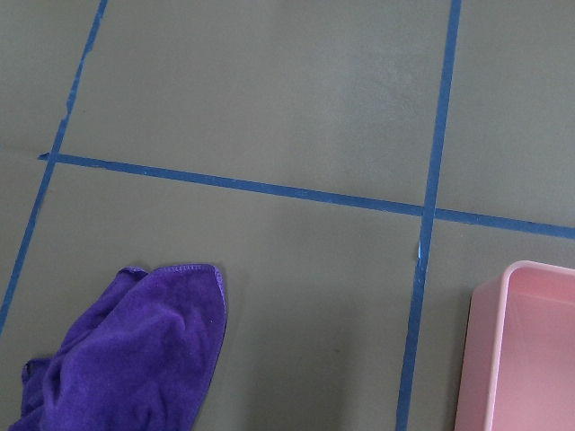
By my estimate, the spot at pixel column 361, row 152 is 403 mm from the camera.
The distance between the lens and the spot at pixel column 340, row 249 is 386 mm.
The distance from the camera to the spot at pixel column 554, row 145 is 378 mm.
Going straight from the spot at pixel column 396, row 211 to the spot at pixel column 554, row 145 covers 155 mm.
From the viewpoint of this photo, the spot at pixel column 247, row 382 is 374 mm away.
The camera sees the spot at pixel column 344, row 157 at a depth of 404 mm.
